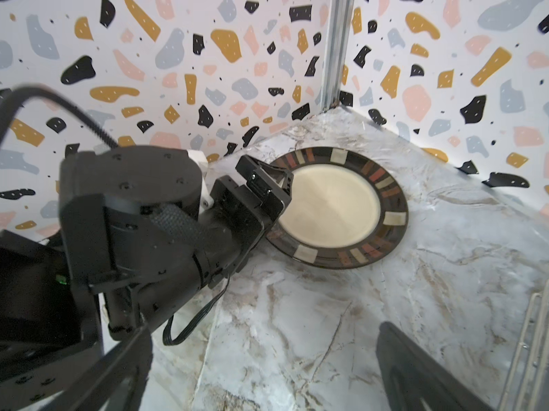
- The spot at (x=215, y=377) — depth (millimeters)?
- 235 mm.
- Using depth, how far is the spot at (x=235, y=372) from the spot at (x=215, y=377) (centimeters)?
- 2.0 cm.
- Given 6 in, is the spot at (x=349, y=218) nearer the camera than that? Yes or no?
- No.
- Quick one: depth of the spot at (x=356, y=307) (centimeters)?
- 27.4 cm.
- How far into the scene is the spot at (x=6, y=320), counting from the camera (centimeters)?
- 10.2 cm.
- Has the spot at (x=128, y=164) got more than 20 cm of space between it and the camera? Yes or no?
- No.
